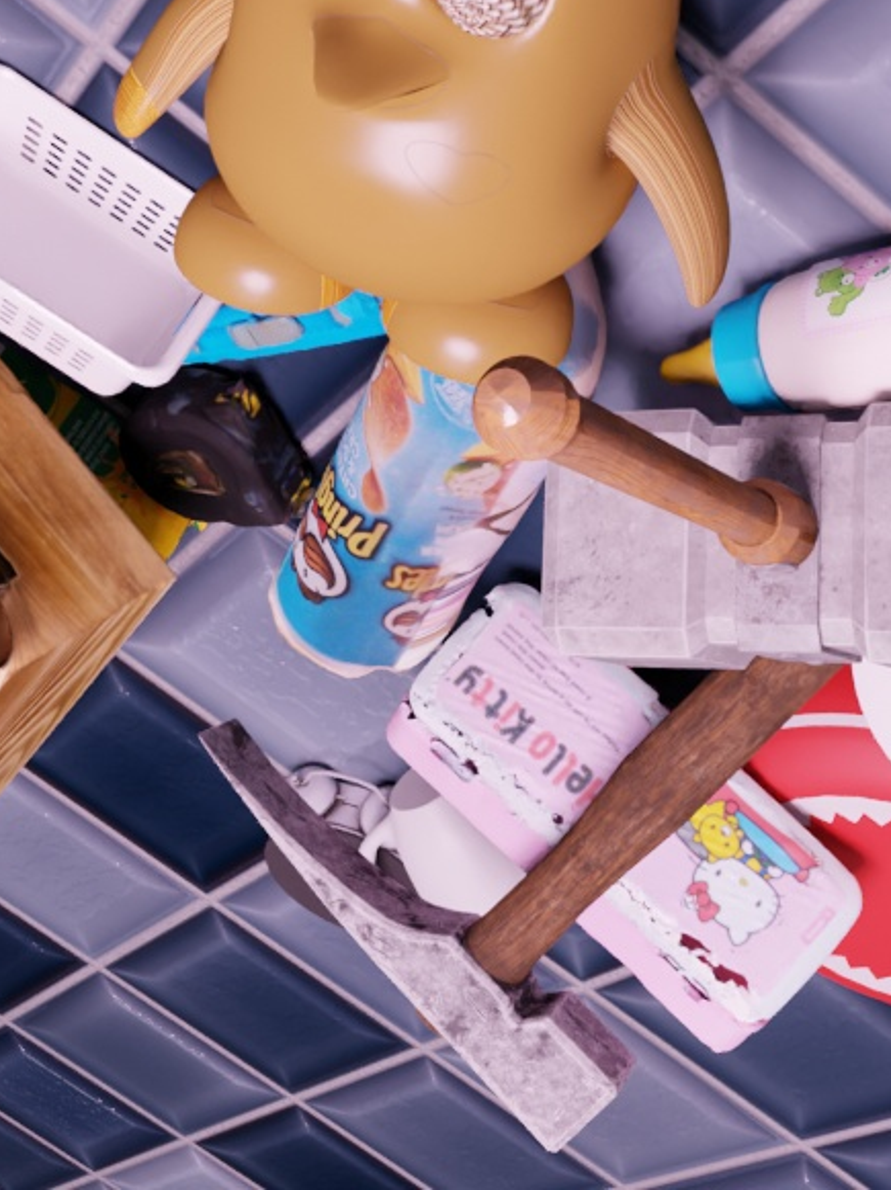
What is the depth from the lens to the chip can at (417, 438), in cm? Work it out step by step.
Opposite edges: (582, 262), (358, 677)
Real size across the view ≈ 18.2 cm
Apparent size = sqrt((582 - 358)^2 + (677 - 262)^2) = 472 px
Focal length ≈ 1880 px
Distance from the camera = focal length * real size / apparent size = 1880 * 18.2 / 472 = 72.5 cm
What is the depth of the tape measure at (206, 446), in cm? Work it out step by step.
Opposite edges: (122, 457), (308, 457)
Real size across the view ≈ 7.9 cm
Apparent size = 308 - 122 = 186 px
Distance from the camera = focal length * real size / apparent size = 1880 * 7.9 / 186 = 79.8 cm
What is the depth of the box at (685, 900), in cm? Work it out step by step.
Opposite edges: (444, 643), (805, 984)
Real size across the view ≈ 20.8 cm
Apparent size = sqrt((805 - 444)^2 + (984 - 643)^2) = 497 px
Distance from the camera = focal length * real size / apparent size = 1880 * 20.8 / 497 = 78.7 cm
